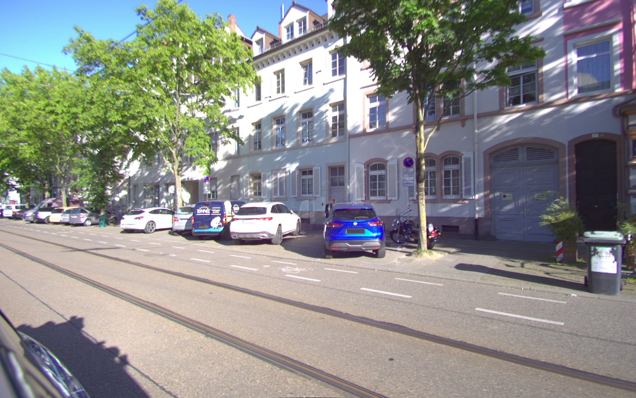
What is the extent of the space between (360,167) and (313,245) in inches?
202

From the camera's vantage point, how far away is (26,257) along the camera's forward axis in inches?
419

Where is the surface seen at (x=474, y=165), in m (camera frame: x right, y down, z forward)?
(6.38, -1.25, 13.06)

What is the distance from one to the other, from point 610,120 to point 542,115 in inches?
72.8

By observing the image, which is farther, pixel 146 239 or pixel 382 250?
pixel 146 239

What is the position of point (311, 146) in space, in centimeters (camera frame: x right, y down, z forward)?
(-7, -279, 1861)

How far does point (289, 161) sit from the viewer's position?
19582 mm

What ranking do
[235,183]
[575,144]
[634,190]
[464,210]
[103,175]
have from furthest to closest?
1. [103,175]
2. [235,183]
3. [464,210]
4. [575,144]
5. [634,190]

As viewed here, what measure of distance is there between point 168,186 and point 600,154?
1120 inches

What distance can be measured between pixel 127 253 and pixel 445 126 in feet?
44.2

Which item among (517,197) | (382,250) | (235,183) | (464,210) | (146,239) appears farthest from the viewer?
(235,183)

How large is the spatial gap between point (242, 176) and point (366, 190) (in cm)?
967

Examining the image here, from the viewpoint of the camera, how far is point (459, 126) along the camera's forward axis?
13.5m

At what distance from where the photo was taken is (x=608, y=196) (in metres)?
10.7

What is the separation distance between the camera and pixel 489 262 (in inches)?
354

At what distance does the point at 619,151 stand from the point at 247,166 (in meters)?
18.2

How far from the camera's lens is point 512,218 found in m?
12.5

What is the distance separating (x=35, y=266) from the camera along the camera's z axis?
8.91 meters

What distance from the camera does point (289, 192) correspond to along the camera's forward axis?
1953 cm

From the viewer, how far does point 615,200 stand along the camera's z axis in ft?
34.7

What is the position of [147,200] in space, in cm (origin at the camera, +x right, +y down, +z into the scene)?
(-1621, 27, 3240)

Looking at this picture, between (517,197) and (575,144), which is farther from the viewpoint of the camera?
(517,197)

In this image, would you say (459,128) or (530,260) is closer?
(530,260)
